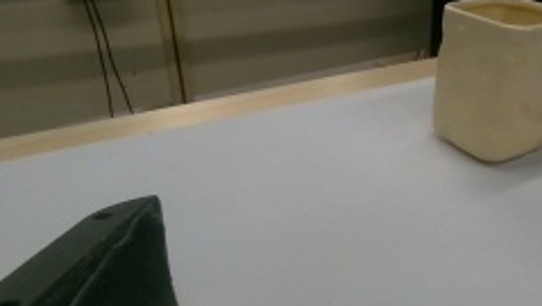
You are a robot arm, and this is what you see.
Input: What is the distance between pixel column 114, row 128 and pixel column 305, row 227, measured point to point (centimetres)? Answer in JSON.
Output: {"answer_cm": 27.1}
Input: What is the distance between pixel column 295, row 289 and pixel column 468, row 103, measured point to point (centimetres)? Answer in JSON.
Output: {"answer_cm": 19.6}
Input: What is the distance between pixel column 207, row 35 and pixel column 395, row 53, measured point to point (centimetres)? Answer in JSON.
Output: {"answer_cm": 73.9}
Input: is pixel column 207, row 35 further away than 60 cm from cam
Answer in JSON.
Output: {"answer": true}
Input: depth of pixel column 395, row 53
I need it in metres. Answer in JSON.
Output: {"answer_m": 1.889}
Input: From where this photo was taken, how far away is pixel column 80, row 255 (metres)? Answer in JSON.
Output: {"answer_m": 0.075}
